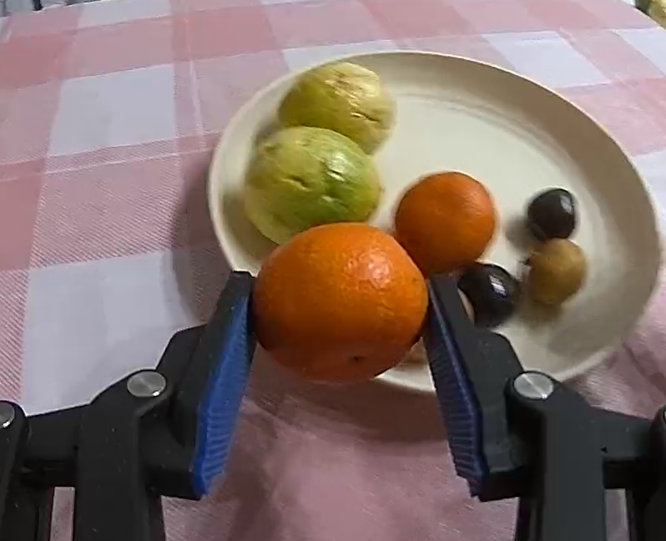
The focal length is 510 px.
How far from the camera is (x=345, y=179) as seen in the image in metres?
0.18

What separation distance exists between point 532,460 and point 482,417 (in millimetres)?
12

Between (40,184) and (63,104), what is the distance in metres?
0.07

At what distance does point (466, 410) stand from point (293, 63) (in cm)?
27.0

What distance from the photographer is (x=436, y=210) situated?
0.602ft

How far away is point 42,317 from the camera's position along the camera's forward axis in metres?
0.18

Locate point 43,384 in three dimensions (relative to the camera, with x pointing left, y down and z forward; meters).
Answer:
(0.106, 0.048, 0.168)

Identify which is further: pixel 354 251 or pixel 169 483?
pixel 354 251

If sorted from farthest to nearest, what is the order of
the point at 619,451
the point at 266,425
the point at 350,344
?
the point at 266,425 > the point at 350,344 > the point at 619,451

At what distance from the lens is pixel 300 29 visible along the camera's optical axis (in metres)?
0.33

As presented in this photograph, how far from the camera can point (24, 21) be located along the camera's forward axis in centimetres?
32.6

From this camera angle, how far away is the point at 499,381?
0.09 m

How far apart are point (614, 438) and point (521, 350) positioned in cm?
11.4

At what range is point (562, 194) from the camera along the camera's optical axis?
8.16 inches

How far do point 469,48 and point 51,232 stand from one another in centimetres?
28.9

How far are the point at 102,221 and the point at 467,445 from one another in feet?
0.63

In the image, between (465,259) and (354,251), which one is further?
(465,259)

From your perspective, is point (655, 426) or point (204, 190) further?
point (204, 190)

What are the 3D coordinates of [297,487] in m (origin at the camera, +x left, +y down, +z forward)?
(0.011, 0.072, 0.157)

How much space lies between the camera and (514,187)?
0.783 feet

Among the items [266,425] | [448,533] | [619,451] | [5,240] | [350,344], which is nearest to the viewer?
[619,451]

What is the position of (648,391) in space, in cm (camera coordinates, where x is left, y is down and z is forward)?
(-12.6, 5.7, 17.8)

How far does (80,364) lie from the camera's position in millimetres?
175
